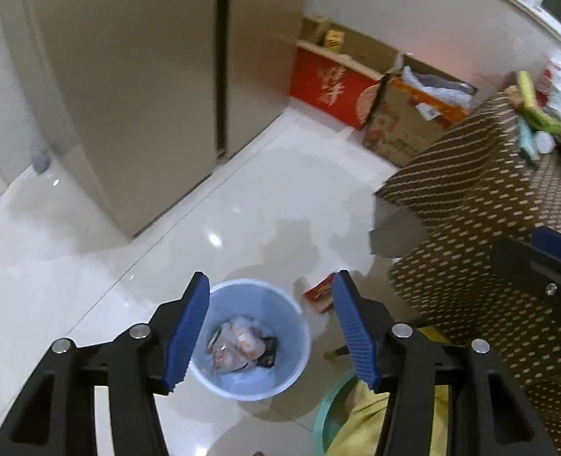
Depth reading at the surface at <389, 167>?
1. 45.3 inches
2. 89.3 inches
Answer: 1.
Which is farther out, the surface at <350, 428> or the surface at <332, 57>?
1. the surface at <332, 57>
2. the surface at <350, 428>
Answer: 1.
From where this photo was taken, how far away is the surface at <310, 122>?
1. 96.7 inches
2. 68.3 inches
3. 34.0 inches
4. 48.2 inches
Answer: 4.
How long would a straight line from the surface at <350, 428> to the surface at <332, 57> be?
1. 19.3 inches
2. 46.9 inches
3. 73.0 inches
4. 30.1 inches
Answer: 2.
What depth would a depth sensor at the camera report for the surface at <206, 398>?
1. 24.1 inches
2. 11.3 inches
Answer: 1.
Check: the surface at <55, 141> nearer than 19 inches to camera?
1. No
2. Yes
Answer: 1.
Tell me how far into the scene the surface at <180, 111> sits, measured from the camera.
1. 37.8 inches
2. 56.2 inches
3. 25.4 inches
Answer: 3.
